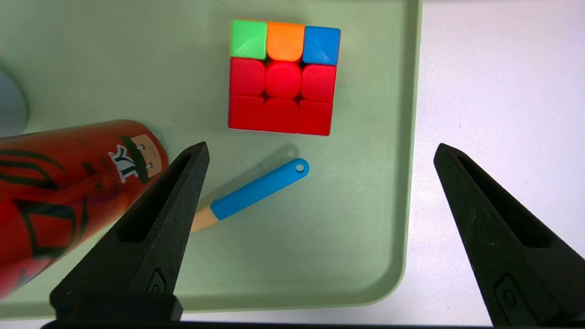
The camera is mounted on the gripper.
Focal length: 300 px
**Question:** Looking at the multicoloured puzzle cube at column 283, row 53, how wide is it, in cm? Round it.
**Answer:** ~5 centimeters

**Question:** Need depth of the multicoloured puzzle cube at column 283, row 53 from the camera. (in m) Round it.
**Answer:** ~0.15 meters

